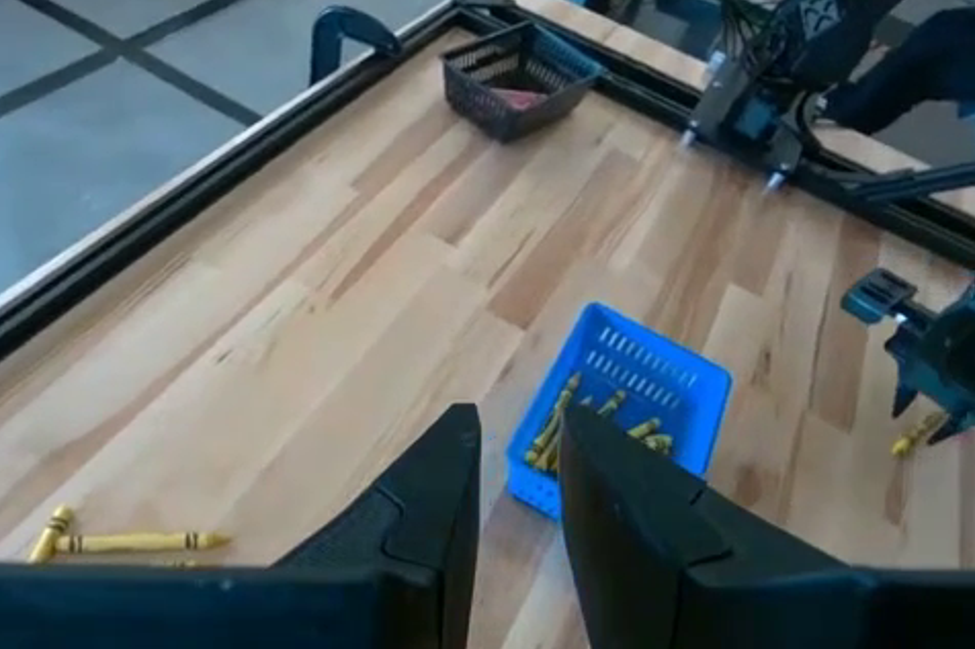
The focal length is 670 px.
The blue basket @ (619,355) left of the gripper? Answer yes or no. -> No.
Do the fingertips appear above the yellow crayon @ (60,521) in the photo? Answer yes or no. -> Yes.
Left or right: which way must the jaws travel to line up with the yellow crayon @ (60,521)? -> Left.
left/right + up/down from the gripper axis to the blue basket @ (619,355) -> Right: 105 mm and down: 136 mm.
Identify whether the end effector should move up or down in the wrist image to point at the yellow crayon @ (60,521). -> Down.
